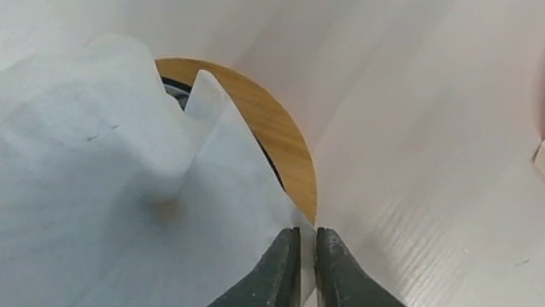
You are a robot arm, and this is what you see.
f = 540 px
Relative to the gripper, the paper @ [103, 206] is on the left.
Along the gripper's pointing direction, the paper @ [103, 206] lies ahead of the fingertips by 2.0 centimetres.
